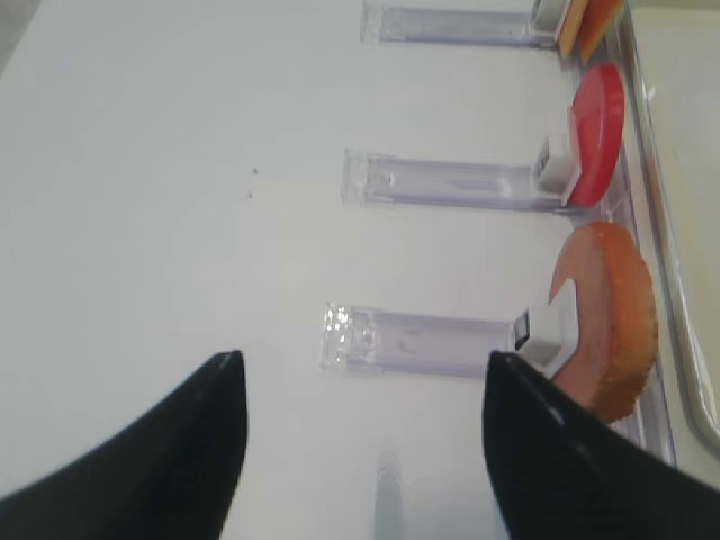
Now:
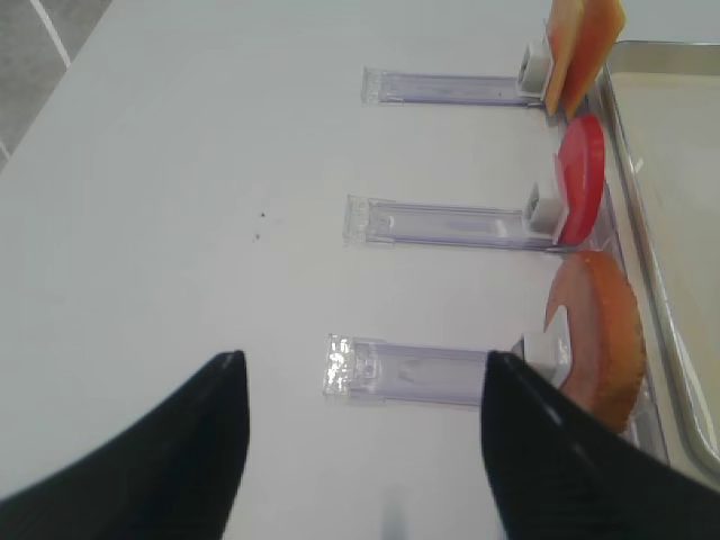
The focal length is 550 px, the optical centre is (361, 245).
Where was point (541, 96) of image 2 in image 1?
[555, 35]
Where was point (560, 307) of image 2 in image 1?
[568, 281]
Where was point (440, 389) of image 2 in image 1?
[440, 359]
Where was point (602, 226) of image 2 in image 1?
[615, 186]
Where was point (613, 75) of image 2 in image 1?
[635, 11]
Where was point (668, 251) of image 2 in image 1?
[684, 211]
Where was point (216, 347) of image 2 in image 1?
[209, 315]
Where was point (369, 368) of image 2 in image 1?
[368, 338]
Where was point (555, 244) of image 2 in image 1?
[564, 205]
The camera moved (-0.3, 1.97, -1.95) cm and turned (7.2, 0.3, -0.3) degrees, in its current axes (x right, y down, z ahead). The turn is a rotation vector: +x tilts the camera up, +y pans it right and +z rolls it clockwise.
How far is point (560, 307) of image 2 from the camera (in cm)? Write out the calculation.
Same point in image 1: (568, 281)
Lens distortion: small
With the camera's turn undone = (568, 281) rotated by (-7.2, -0.3, 0.3) degrees = (568, 352)
Shift in y = 352 - 307 = 45 px
Pixels from centre = 352 - 245 = 107 px
Depth = (focal length × move down - pixels from centre × move ahead) / shift = (550 × 1.97 - 107 × (-1.95)) / 45 = (1083.5 - (-208.65)) / 45 = 1292.15 / 45 = 28.7 cm
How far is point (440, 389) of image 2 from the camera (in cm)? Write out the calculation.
Same point in image 1: (440, 359)
Lens distortion: small
With the camera's turn undone = (440, 359) rotated by (-7.2, -0.3, 0.3) degrees = (439, 434)
Shift in y = 434 - 389 = 45 px
Pixels from centre = 434 - 245 = 189 px
Depth = (focal length × move down - pixels from centre × move ahead) / shift = (550 × 1.97 - 189 × (-1.95)) / 45 = (1083.5 - (-368.55)) / 45 = 1452.05 / 45 = 32.3 cm
